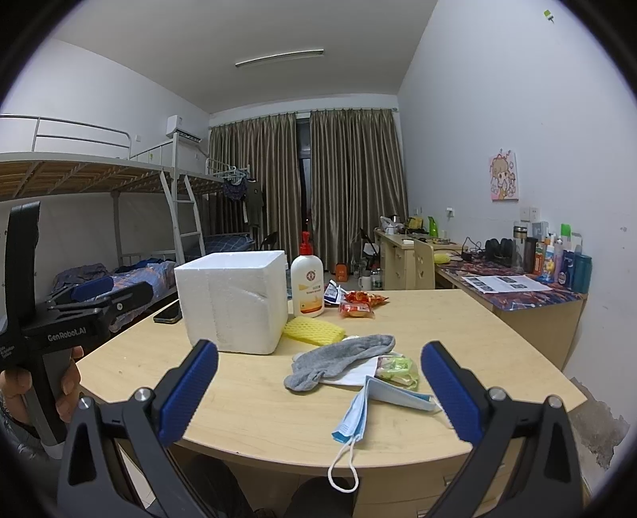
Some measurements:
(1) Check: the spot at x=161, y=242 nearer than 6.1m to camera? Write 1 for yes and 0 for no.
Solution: 1
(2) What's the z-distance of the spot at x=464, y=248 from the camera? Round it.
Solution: about 1.7m
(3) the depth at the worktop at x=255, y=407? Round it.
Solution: about 0.3m
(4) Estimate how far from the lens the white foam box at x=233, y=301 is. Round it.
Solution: about 0.4m
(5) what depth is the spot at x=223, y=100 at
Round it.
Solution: about 3.1m
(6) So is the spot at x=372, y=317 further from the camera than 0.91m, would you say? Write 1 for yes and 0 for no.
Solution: 0
